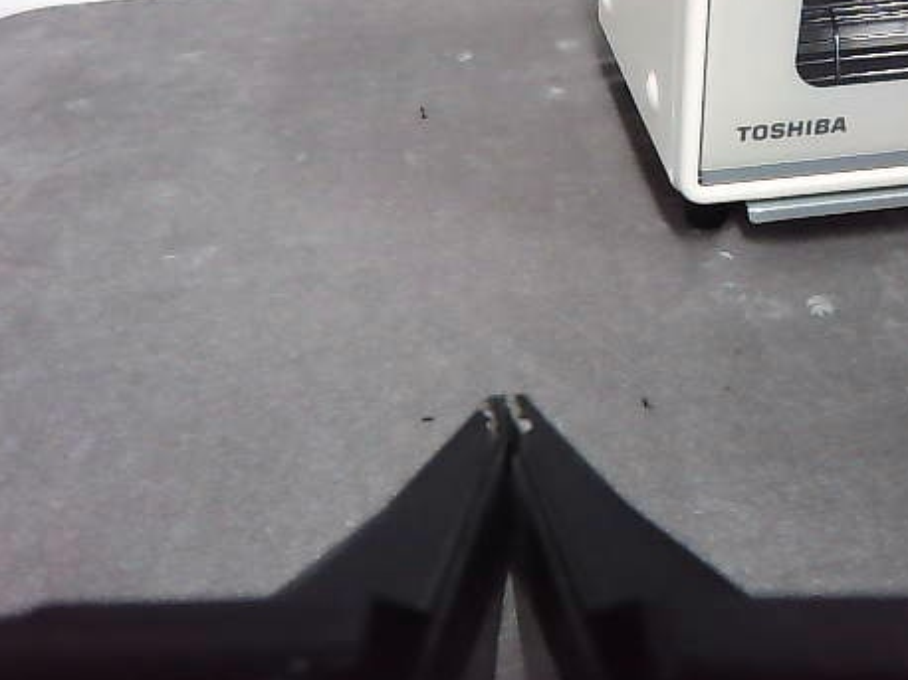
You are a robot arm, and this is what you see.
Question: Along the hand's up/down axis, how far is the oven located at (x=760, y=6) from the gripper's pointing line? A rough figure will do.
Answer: up 4 centimetres

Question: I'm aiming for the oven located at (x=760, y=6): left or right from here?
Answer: right

